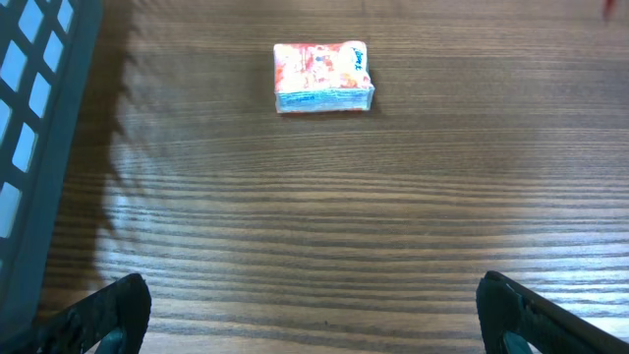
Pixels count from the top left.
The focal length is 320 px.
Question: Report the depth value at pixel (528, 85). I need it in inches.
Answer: 11.1 inches

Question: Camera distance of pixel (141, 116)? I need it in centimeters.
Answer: 25.0 centimeters

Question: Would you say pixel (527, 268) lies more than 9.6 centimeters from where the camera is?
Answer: yes

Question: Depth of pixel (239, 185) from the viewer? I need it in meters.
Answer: 0.228 meters

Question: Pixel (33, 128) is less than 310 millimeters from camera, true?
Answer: yes

